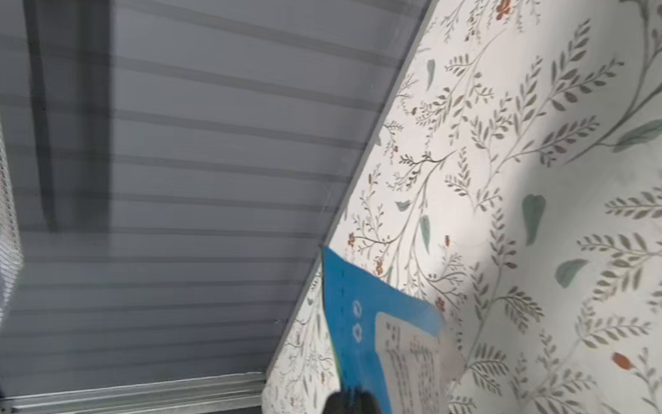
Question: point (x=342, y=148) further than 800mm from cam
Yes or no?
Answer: No

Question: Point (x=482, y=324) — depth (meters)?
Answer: It's about 0.304m away.

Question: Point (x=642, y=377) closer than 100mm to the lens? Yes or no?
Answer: No

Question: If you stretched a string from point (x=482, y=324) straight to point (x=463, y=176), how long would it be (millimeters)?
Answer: 105mm or so.

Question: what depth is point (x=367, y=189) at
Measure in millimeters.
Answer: About 488mm.

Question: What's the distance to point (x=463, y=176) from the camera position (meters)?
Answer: Roughly 0.333m.

